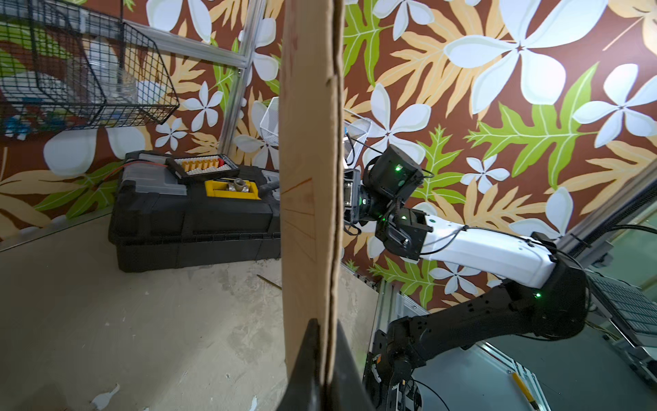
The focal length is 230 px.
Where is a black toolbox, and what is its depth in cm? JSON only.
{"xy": [167, 230], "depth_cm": 44.9}
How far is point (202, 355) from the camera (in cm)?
42.6
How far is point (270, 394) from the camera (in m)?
0.43
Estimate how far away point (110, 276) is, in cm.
45.8
